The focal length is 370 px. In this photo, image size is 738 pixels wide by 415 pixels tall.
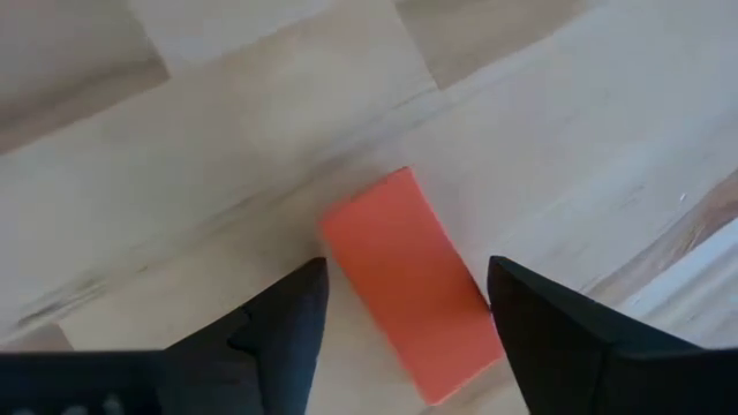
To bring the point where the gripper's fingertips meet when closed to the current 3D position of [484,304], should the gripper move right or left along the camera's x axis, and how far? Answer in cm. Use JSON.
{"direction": "right", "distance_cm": 2.0}

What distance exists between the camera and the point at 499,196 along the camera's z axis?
0.398 feet

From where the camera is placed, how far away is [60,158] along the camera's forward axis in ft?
0.316

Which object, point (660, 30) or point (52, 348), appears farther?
point (660, 30)

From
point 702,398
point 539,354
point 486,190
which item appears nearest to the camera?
point 702,398

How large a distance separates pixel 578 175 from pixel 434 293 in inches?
2.72

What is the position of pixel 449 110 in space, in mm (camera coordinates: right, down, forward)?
(23, -31, 119)

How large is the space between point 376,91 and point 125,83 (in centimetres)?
6.9

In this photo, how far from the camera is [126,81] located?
3.94 inches

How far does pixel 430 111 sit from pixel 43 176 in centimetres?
10.8

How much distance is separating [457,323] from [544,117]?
7.5cm

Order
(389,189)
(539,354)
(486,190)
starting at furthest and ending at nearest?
(486,190) → (389,189) → (539,354)

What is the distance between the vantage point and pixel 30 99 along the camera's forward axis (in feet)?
0.313

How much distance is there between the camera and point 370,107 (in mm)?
114

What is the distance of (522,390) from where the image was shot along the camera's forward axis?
0.086m

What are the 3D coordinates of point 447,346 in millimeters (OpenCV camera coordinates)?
(19, 38, 101)

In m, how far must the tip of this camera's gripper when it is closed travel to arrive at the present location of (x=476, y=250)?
0.024

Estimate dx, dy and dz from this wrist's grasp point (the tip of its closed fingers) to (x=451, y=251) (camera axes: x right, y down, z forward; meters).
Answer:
(0.010, -0.006, -0.007)

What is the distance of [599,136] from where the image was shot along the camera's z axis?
0.426 ft

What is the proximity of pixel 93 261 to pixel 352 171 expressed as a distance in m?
0.073

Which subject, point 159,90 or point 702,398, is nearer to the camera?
point 702,398

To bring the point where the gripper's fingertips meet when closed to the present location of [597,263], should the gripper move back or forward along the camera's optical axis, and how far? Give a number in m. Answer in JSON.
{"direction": "forward", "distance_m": 0.019}

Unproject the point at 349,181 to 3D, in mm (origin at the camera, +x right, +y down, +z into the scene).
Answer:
(-8, -8, 112)

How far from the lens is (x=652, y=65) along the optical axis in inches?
5.33

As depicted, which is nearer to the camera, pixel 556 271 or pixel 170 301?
pixel 170 301

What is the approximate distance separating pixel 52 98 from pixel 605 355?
13.7 cm

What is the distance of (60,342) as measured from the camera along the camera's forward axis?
0.095 meters
